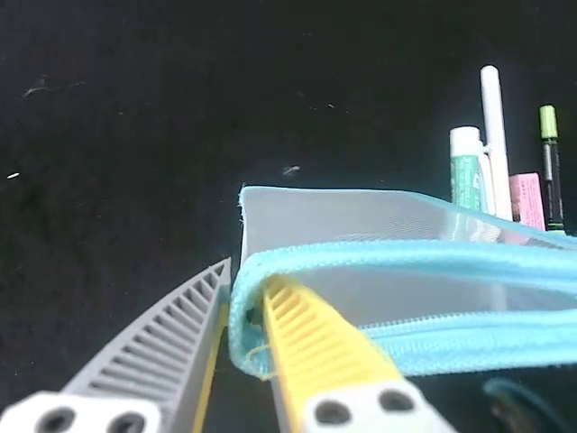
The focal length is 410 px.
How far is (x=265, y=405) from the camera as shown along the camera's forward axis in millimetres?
272

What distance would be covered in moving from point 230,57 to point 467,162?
17.7cm

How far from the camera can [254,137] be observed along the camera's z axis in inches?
11.34

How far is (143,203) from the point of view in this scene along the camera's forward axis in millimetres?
281

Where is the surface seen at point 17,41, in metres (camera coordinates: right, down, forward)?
(-0.181, -0.117, 0.284)

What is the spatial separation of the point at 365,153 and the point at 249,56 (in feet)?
0.35

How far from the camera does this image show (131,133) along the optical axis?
28.5cm

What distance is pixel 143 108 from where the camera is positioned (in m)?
0.29

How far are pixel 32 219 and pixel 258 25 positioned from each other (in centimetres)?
20.5

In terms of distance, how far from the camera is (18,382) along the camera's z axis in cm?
27.7

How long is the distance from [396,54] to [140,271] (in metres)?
0.24

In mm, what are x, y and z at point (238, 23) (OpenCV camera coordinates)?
(-28, -132, 291)

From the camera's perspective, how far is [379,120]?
292mm

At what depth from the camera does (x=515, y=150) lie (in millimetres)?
289

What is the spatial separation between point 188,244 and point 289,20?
6.84 inches

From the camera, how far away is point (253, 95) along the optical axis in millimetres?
291

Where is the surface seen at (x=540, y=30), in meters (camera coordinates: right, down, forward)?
(0.193, -0.132, 0.301)

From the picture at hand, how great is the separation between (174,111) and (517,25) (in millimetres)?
257
